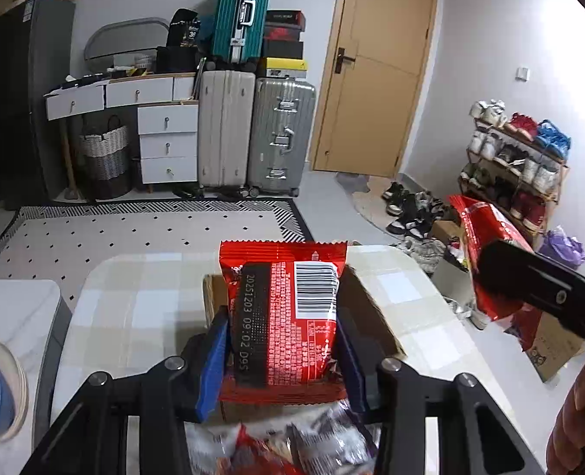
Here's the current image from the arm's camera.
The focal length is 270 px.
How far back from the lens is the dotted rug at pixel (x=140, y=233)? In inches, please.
49.0 inches
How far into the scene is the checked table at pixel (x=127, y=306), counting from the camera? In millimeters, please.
392 millimeters
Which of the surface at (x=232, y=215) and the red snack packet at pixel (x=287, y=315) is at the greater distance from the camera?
the surface at (x=232, y=215)
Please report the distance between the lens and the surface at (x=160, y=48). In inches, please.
44.7 inches
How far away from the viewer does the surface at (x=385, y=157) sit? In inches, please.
98.7 inches
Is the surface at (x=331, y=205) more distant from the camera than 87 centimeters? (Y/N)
Y
